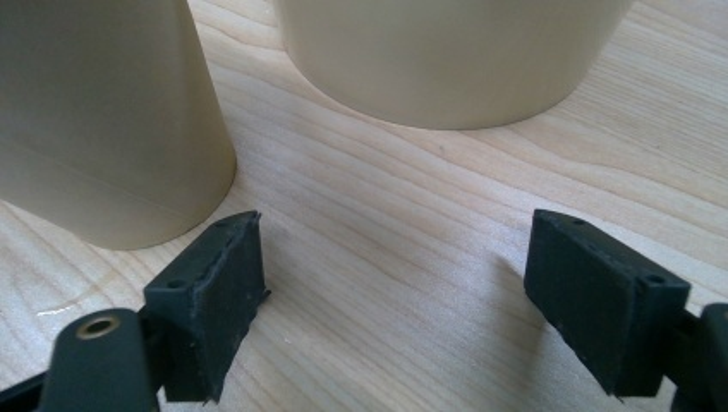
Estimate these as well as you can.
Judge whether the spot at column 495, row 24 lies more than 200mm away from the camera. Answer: Nope.
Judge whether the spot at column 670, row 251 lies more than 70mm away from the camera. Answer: Yep.
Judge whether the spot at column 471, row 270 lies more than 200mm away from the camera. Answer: Nope.
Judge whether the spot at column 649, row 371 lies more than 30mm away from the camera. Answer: Yep.
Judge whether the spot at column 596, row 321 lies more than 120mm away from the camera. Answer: Nope.
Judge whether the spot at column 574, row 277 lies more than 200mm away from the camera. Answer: Nope.
